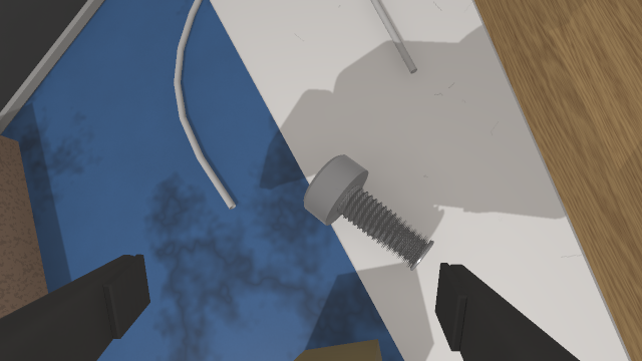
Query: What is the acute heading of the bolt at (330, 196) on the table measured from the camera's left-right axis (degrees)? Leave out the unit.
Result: 39
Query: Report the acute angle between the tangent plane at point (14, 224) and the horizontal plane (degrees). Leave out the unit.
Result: 90
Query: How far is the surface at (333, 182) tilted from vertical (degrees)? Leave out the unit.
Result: 88
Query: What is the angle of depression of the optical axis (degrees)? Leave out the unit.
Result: 73
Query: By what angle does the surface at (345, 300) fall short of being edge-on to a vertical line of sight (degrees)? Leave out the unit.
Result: 90
